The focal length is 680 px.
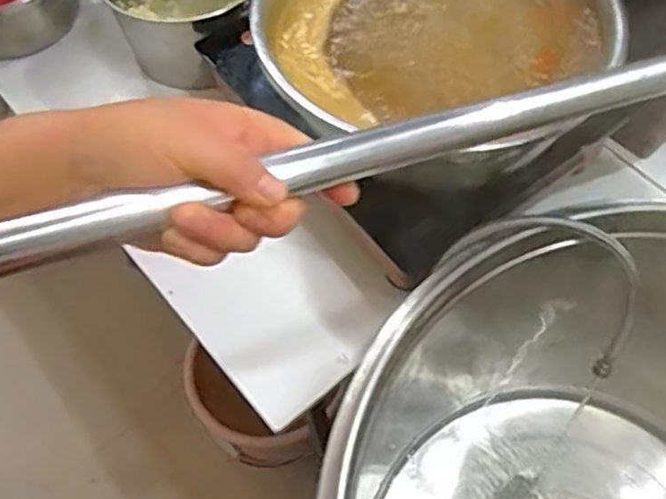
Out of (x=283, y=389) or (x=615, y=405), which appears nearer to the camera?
(x=283, y=389)

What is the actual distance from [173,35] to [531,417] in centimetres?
81.2

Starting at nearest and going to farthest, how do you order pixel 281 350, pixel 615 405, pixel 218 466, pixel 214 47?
pixel 281 350, pixel 214 47, pixel 615 405, pixel 218 466

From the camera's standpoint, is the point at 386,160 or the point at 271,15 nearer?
the point at 386,160

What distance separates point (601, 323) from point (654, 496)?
0.943 ft

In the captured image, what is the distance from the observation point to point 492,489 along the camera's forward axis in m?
1.035

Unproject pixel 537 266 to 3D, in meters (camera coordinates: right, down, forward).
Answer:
(0.286, 0.024, 0.928)

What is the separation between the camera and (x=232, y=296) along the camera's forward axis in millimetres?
777

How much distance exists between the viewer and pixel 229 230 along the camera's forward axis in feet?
1.064

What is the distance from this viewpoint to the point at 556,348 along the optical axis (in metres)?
1.006

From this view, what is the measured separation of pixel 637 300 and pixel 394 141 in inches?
30.46

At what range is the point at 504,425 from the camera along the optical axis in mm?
1131

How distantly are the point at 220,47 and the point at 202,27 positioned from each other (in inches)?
1.23

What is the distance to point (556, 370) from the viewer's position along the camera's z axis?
103.5 cm

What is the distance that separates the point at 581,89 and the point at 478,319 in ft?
2.013

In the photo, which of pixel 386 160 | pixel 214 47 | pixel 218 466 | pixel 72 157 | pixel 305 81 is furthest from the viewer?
pixel 218 466

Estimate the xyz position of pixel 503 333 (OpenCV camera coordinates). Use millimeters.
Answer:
(252, 125, 985)

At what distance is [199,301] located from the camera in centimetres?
77.6

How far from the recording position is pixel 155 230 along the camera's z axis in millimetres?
317

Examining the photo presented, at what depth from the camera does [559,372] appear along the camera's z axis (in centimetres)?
103.4

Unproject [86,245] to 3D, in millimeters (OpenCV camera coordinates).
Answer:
(-109, -2, 309)

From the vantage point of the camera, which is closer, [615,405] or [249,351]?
[249,351]

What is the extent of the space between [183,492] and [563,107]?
4.851ft
